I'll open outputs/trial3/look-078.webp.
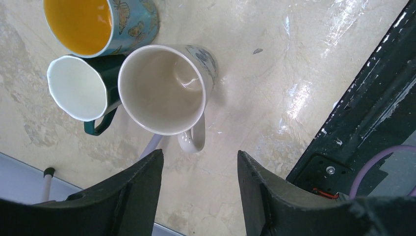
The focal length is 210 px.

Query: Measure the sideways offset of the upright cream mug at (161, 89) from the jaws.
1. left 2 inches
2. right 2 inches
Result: 1. left 2 inches
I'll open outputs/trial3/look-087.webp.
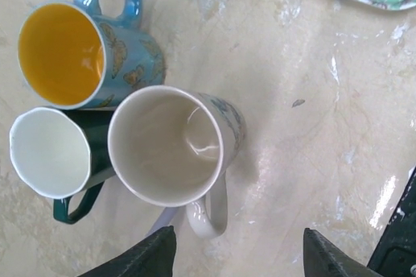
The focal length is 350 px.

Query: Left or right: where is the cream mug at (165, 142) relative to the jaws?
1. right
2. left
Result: 2. left
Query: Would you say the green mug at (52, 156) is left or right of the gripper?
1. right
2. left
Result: 2. left
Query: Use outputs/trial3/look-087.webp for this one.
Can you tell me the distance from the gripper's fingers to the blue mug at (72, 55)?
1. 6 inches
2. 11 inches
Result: 2. 11 inches
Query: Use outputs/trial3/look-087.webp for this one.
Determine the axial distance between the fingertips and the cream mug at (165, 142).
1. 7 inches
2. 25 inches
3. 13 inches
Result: 1. 7 inches
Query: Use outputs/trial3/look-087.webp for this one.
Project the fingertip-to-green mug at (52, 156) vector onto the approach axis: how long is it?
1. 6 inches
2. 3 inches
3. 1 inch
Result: 1. 6 inches
